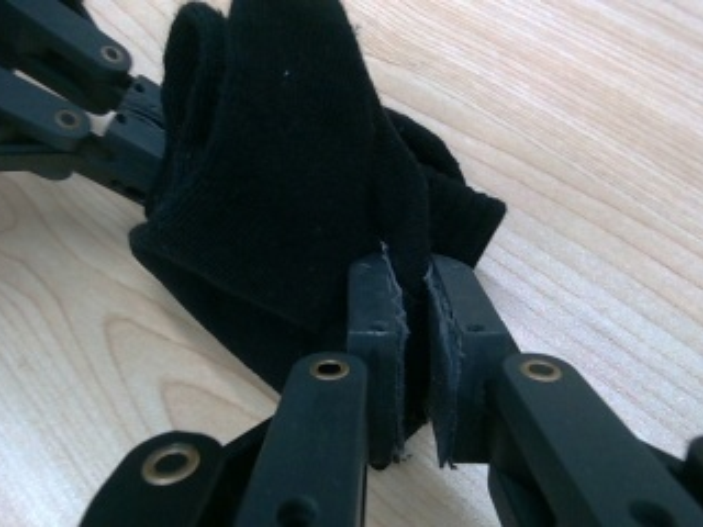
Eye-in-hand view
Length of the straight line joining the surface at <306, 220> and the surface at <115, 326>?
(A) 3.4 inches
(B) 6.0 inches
(A) 3.4 inches
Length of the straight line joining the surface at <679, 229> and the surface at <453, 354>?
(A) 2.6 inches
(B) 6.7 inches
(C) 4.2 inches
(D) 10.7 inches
(C) 4.2 inches
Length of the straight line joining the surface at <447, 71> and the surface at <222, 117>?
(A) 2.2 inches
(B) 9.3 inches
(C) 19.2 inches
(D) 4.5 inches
(D) 4.5 inches
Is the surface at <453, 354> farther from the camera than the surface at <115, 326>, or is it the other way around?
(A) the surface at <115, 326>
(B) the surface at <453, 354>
(A) the surface at <115, 326>
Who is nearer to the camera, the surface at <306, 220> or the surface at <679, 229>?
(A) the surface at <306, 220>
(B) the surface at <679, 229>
(A) the surface at <306, 220>
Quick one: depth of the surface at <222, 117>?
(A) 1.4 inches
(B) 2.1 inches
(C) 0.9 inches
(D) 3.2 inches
(D) 3.2 inches
